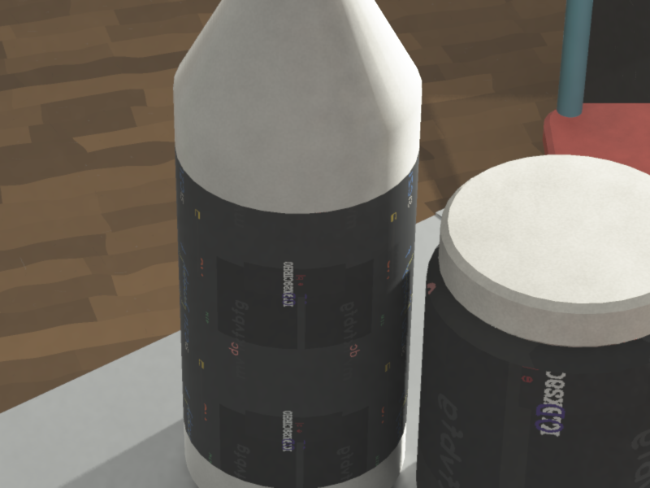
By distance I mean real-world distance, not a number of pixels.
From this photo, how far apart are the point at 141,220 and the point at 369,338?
2443 millimetres

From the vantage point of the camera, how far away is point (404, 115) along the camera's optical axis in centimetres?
60.4

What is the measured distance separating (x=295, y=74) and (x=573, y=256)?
0.301ft

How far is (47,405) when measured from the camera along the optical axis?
2.341 ft

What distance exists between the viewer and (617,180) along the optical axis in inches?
25.13

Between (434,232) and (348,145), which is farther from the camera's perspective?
(434,232)

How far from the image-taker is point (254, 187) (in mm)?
599

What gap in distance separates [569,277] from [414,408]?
0.126m

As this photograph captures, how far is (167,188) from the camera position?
312.8 cm

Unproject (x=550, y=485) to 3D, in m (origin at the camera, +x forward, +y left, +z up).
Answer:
(0.626, -0.063, -0.067)

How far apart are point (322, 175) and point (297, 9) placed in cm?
4.5

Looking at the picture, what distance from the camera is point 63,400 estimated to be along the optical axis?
715mm

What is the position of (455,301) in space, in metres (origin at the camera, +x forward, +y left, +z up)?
(0.619, -0.036, -0.016)

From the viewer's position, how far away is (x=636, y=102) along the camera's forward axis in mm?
3009

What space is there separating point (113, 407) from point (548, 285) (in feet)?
0.576

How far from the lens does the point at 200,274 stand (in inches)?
24.83

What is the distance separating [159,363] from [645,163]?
5.592 ft

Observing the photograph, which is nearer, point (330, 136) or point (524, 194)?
point (330, 136)

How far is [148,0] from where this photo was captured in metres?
3.534

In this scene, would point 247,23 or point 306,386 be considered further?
point 306,386

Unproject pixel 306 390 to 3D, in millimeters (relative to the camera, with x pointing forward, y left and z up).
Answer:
(639, 5, -42)

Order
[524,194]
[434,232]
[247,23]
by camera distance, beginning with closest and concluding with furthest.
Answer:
1. [247,23]
2. [524,194]
3. [434,232]

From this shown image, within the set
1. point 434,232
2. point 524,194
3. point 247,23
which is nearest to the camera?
point 247,23
